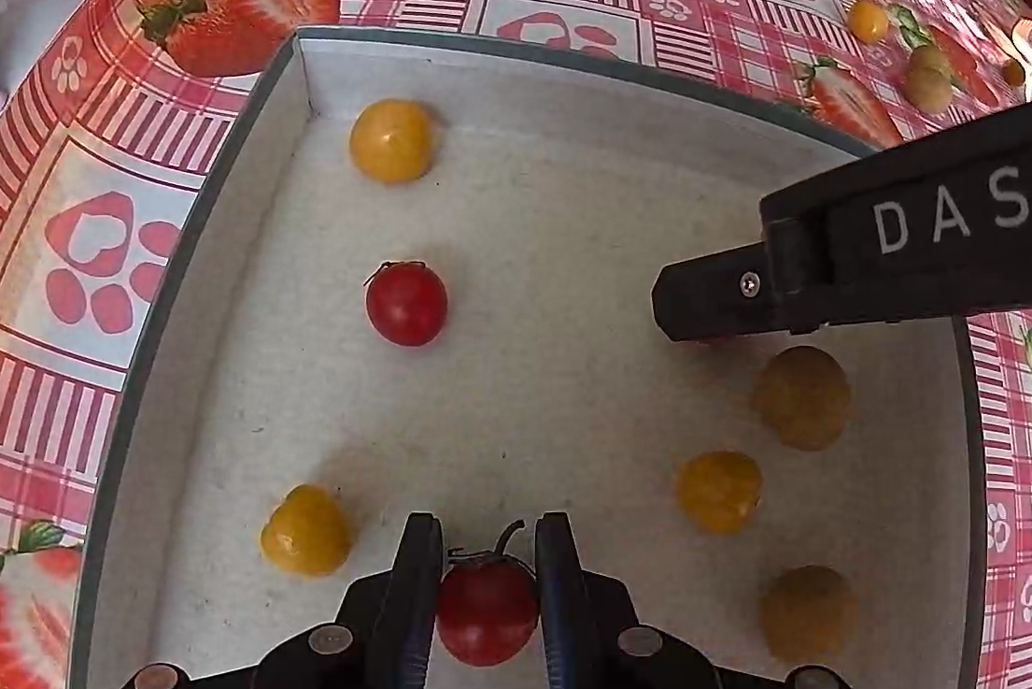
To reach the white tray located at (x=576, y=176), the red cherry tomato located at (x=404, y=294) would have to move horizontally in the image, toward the right.
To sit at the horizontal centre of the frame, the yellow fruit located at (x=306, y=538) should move right.
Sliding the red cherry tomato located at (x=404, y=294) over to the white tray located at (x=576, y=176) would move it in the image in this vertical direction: up.
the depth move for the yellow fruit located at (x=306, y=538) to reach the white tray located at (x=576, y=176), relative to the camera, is farther
